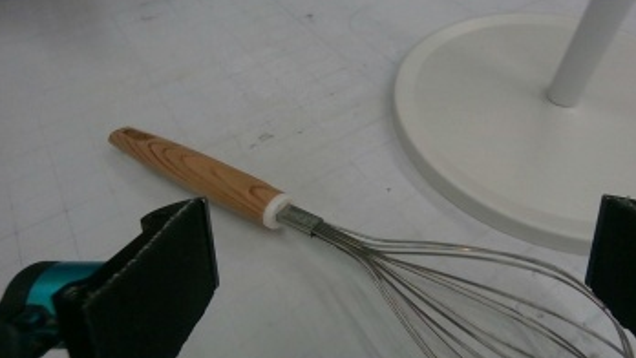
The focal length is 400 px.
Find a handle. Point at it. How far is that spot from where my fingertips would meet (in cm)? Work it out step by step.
Where the fingertips would meet: pixel (389, 218), depth ≈ 11.2 cm
Handle: pixel (203, 174), depth ≈ 19.4 cm
Forward = object depth - fingertip depth = 19.4 - 11.2 = 8.2 cm
Right of the fingertips ≈ -8.4 cm
Down from the fingertips ≈ -1.7 cm
Total distance = √(forward² + right² + down²) = √(8.2² + (-8.4)² + (-1.7)²) = 11.9 cm
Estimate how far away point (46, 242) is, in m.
0.19
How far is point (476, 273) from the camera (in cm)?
18.0
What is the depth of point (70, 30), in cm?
31.6
